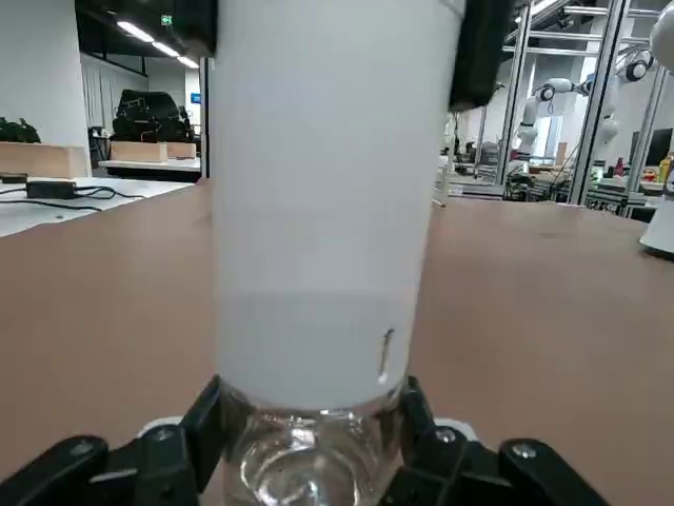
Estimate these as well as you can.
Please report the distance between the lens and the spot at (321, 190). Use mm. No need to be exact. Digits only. 101
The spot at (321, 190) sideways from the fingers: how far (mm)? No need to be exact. right 5
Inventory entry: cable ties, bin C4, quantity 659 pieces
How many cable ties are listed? The entry lists 659 pieces of cable ties.
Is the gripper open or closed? Partly open, around a clear object
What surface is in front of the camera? It is a plain brown tabletop in a lab-like room.
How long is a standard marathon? About 42.2 kilometres
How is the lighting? Bright, even indoor light
